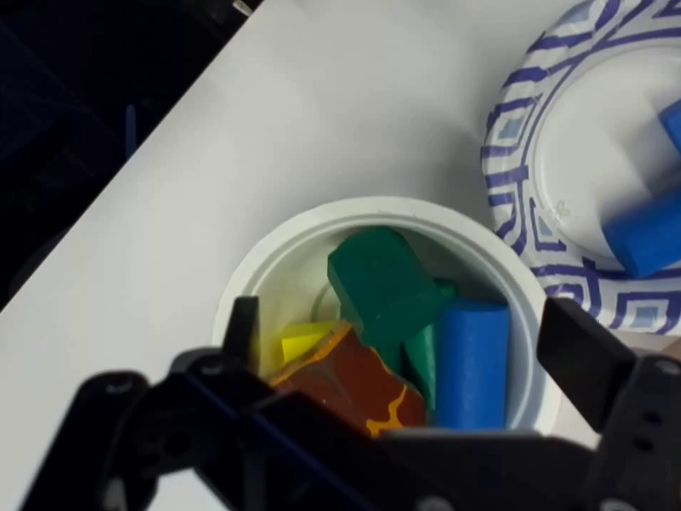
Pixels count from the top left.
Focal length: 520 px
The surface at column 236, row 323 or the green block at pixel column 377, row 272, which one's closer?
surface at column 236, row 323
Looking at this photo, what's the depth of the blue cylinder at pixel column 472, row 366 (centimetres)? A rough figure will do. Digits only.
25
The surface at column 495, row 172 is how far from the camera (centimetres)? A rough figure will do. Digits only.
24
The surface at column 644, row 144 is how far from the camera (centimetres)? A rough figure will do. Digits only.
26
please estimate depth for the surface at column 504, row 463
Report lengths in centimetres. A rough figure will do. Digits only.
9
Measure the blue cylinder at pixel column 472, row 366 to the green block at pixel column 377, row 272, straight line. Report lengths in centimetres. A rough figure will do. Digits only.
6
